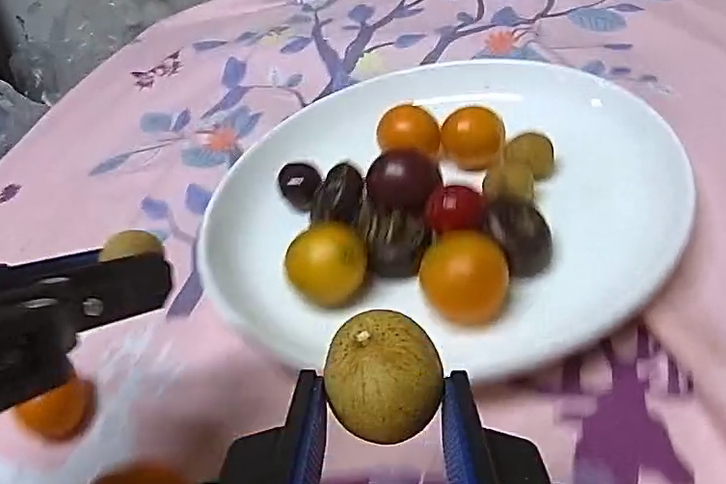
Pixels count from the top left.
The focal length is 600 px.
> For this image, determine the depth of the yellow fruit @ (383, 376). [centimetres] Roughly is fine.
12 centimetres from the camera.
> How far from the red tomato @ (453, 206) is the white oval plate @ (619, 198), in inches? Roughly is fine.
It comes to 4 inches.
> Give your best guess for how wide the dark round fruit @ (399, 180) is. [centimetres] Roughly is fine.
Roughly 3 centimetres.
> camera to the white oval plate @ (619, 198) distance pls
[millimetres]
Maybe 292 millimetres.
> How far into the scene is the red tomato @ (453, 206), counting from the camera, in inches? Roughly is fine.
Close to 11 inches.
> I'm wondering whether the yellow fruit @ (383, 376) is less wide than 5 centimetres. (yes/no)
yes
